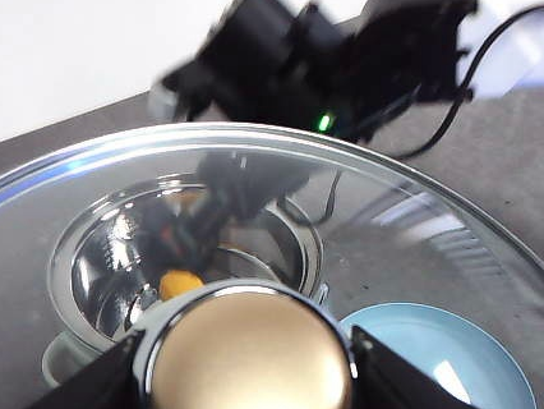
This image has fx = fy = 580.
farther one between point 183,311 and point 8,123: Point 8,123.
camera distance difference point 399,203 vs point 291,370: 110 millimetres.
depth diff point 14,219 - point 188,330: 88 millimetres.
point 290,326 camera distance: 108 millimetres.
real distance point 14,219 to point 188,330: 115 millimetres.
